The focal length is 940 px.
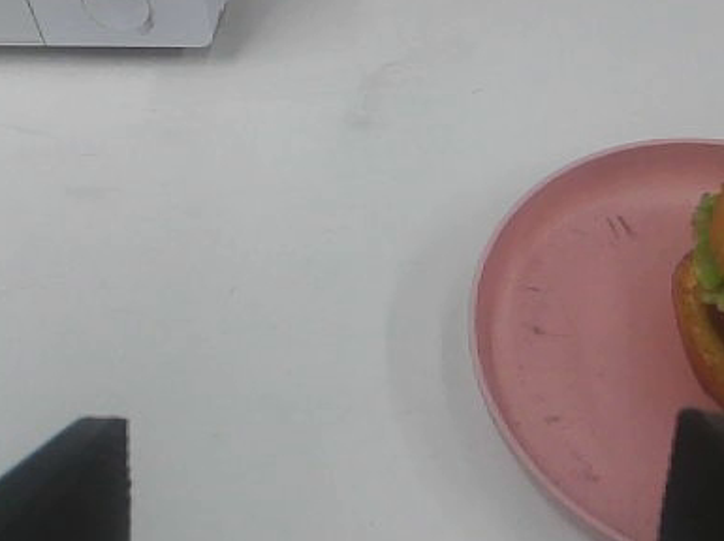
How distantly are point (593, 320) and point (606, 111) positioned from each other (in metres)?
0.142

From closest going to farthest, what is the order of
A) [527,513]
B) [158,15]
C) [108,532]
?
[108,532] < [527,513] < [158,15]

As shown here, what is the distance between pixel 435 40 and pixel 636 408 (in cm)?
25.6

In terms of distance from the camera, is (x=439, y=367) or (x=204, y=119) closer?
(x=439, y=367)

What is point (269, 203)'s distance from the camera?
1.506 ft

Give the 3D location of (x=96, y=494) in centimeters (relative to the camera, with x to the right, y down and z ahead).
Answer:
(-3.0, 2.5, 10.8)

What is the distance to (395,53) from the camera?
1.727ft

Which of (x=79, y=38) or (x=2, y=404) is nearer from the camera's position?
(x=2, y=404)

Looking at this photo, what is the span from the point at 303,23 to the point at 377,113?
9.0cm

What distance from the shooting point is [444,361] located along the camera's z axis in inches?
15.58

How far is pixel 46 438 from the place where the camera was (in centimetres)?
38.2

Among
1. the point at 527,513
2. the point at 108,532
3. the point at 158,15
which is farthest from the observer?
the point at 158,15

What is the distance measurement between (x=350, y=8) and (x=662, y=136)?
0.655 feet

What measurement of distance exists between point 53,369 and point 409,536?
16.6 cm

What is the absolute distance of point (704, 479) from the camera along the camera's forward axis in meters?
0.107

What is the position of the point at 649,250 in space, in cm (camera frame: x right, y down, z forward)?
(13.0, -0.9, 41.9)

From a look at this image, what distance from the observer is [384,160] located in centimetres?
47.3

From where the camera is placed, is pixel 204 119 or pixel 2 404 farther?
pixel 204 119

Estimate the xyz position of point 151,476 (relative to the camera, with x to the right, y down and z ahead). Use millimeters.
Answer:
(-81, 79, 369)

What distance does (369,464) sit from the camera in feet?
1.205

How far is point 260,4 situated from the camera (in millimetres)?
562

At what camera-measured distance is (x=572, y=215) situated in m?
0.425

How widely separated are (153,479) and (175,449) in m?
0.014
